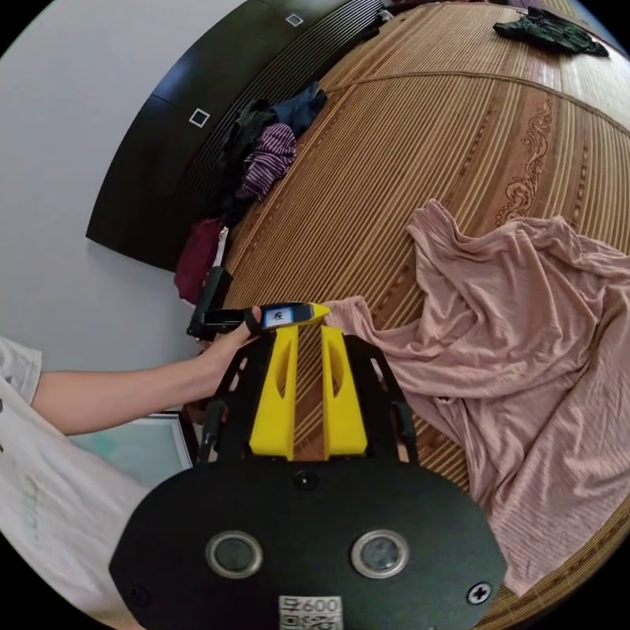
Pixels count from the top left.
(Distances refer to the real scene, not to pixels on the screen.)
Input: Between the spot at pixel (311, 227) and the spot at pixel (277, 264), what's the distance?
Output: About 10.1 centimetres.
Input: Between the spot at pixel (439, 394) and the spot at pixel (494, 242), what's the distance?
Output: About 17.5 centimetres.
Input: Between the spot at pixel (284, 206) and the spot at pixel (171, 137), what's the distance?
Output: About 59.3 centimetres.
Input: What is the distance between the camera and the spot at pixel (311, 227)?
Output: About 39.4 centimetres.
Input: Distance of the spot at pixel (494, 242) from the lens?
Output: About 19.1 centimetres.
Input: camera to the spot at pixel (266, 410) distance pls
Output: About 7.1 centimetres.
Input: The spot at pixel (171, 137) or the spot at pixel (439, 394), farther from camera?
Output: The spot at pixel (171, 137).
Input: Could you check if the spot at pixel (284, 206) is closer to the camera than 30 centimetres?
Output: No.
